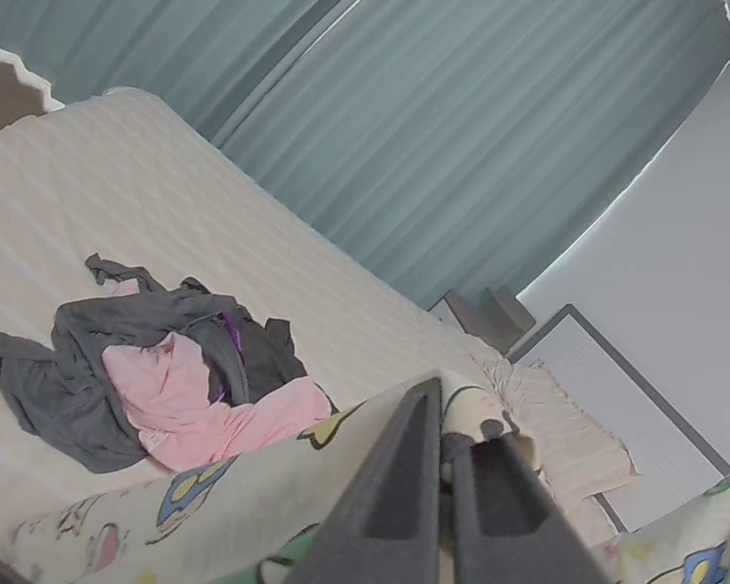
Is point x=359, y=20 less than 2 meters away from where the picture was taken? -> yes
Is point x=504, y=136 located more distant from the camera compared to point x=151, y=319? -> yes
between point x=616, y=349 and point x=236, y=74 which is further from camera -> Point x=616, y=349 is the more distant one.
is point x=438, y=246 closer than 3 meters to the camera -> yes
Tell me how far into the scene point x=507, y=277 sits, measured from the camera. Answer in metres. -> Maybe 2.10 meters.
How long would a straight line from point x=507, y=277 to point x=616, y=349 be? Answer in metres. -> I'd say 0.75 meters.
